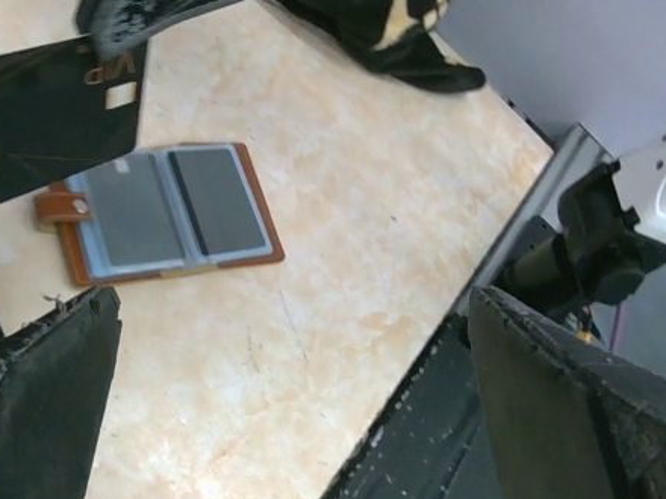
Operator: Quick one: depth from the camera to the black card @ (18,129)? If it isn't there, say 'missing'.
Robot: 18.7 cm
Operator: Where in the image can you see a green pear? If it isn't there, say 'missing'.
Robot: missing
